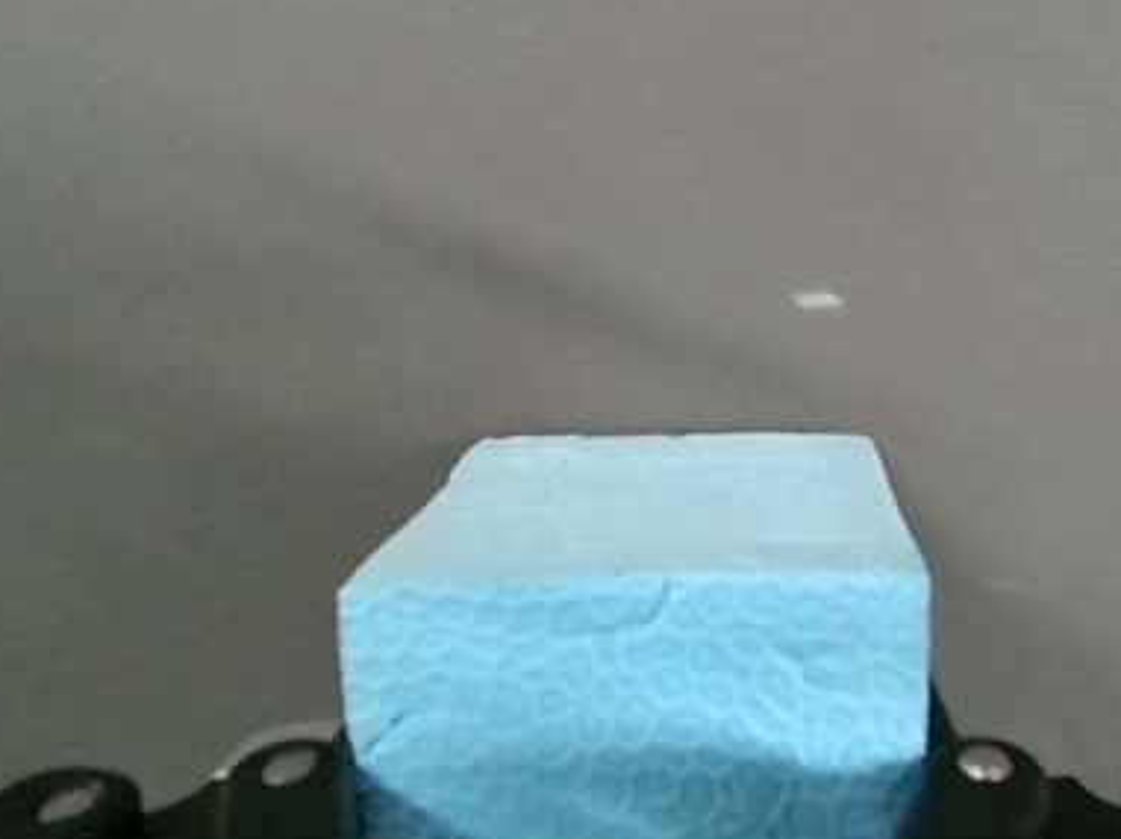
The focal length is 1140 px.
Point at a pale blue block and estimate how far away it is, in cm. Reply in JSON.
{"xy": [639, 655], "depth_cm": 11.5}
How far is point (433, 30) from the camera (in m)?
0.17
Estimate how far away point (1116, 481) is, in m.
0.17
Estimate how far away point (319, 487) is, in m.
0.17
